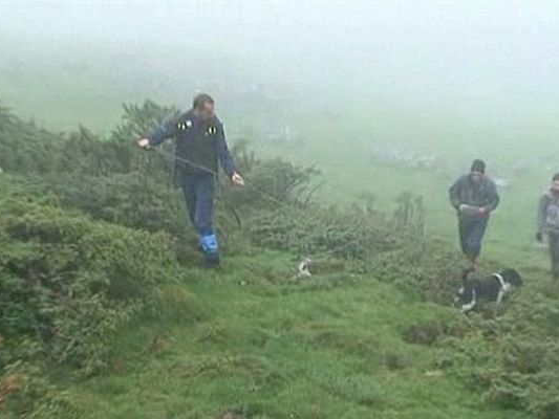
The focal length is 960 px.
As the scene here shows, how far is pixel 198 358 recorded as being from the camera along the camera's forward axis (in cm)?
984

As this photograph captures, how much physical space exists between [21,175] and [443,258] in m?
6.71

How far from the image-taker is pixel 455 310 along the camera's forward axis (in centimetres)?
1325

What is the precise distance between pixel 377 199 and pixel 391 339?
24.0 m

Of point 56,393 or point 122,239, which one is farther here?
point 122,239

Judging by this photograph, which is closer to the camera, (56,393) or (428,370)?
(56,393)

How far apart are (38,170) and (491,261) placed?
8984mm

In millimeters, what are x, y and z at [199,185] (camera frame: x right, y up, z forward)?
(-1070, 317, 12958)

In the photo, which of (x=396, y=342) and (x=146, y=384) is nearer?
(x=146, y=384)

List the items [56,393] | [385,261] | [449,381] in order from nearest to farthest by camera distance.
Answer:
[56,393] → [449,381] → [385,261]

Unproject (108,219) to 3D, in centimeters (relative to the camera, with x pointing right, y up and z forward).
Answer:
(-232, -14, 1313)

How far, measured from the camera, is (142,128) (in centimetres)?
1831

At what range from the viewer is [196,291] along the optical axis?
11973 millimetres

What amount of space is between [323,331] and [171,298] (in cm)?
181

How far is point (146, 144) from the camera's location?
12591mm

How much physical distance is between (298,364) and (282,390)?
0.79 meters

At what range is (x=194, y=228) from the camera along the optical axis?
13350mm

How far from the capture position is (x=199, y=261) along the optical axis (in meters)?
13.2

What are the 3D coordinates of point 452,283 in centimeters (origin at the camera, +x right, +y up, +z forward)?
(267, -114, 1482)

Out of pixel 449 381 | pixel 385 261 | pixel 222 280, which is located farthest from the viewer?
pixel 385 261

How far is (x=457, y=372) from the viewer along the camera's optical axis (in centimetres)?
1054

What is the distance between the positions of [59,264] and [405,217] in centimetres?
1371

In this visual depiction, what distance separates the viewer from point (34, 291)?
981cm
